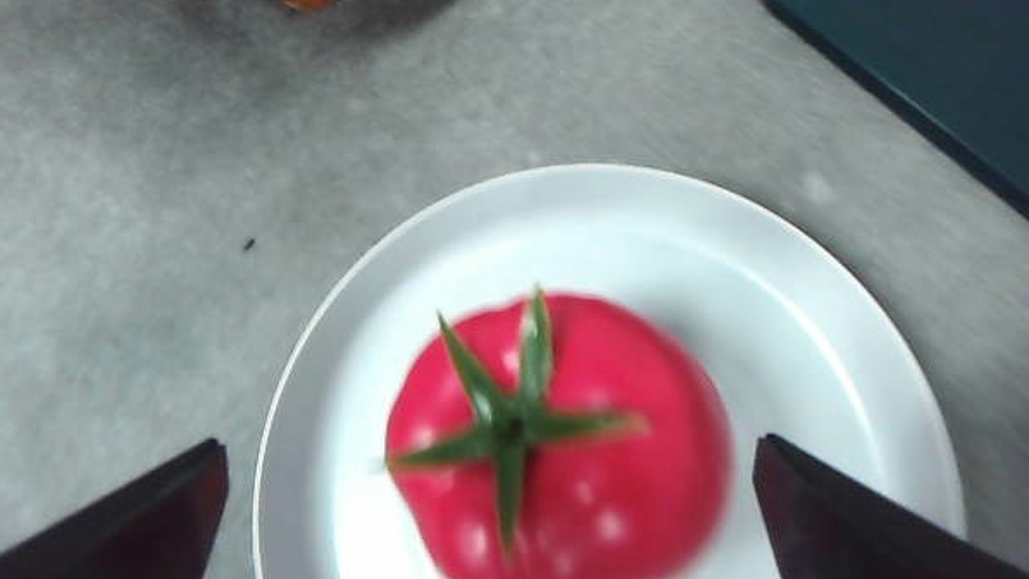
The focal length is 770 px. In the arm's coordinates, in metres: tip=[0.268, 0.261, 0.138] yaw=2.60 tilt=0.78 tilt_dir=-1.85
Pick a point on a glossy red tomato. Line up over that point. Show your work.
Glossy red tomato: pixel (621, 502)
Where the gripper would land: (547, 493)
Gap right in the picture ≈ 0.015 m
Gap up in the picture ≈ -0.002 m
Picture right, in the arm's axes = (cos(yaw), sin(yaw)) = (cos(2.60), sin(2.60)) = (-0.857, 0.516)
Picture up, in the arm's axes = (-sin(yaw), cos(yaw)) = (-0.516, -0.857)
Move = gap right * picture right + gap up * picture up = 0.015 * (-0.857, 0.516) + (-0.002) * (-0.516, -0.857) = (-0.012, 0.009) m
New position = tip + move = (0.268, 0.261) + (-0.012, 0.009) = (0.256, 0.270) m
Distance to move = sqrt((-0.012)^2 + 0.009^2) = 0.015 m
Lined up before moving (within 0.02 m)? 0.015 < 0.02, so yes
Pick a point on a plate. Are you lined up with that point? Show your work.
Plate: pixel (805, 355)
Where the gripper would land: (547, 493)
Gap right in the picture ≈ 0.064 m
Gap up in the picture ≈ 0.042 m
Picture right, in the arm's axes = (cos(yaw), sin(yaw)) = (cos(2.60), sin(2.60)) = (-0.857, 0.516)
Picture up, in the arm's axes = (-sin(yaw), cos(yaw)) = (-0.516, -0.857)
Move = gap right * picture right + gap up * picture up = 0.064 * (-0.857, 0.516) + 0.042 * (-0.516, -0.857) = (-0.077, -0.003) m
New position = tip + move = (0.268, 0.261) + (-0.077, -0.003) = (0.191, 0.258) m
Distance to move = sqrt((-0.077)^2 + (-0.003)^2) = 0.077 m
Lined up (within 0.02 m)? 0.077 >= 0.02, so no
